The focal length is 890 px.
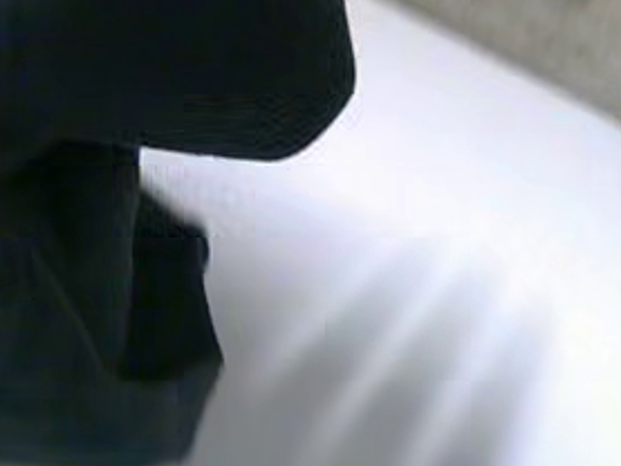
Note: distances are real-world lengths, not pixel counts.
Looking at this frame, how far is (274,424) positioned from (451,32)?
44.7 cm

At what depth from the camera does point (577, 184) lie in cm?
51.2

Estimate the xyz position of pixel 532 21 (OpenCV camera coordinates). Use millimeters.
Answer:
(158, -151, 620)

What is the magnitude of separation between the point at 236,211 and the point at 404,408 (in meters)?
0.109

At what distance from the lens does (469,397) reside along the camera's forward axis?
0.302 meters

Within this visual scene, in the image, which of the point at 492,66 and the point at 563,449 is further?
the point at 492,66

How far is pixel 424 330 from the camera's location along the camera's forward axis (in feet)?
1.066

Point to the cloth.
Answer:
(61, 45)

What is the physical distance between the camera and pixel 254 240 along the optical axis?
33.9 cm

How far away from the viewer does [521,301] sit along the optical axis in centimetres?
36.5

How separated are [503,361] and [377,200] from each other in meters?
0.105

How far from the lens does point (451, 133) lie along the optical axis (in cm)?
51.1

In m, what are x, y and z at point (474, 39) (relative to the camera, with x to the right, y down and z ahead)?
(0.120, -0.142, 0.641)

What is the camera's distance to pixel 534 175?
0.504 m

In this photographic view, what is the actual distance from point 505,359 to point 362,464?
8.7 cm

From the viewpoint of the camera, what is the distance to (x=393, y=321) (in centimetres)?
32.4
